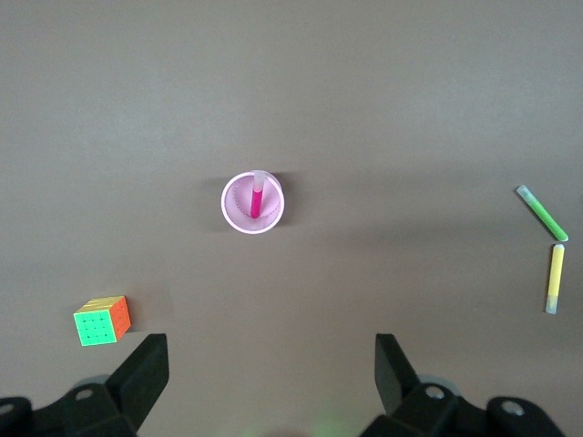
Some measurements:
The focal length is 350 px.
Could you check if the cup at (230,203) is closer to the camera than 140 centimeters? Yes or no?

Yes

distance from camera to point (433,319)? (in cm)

Approx. 65.6 centimeters

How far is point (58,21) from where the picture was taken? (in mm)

Approx. 539 millimeters

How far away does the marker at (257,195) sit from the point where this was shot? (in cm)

Approx. 53.5 centimeters

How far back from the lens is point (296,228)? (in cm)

Approx. 61.5 centimeters

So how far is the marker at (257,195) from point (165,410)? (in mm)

Approx. 478 millimeters

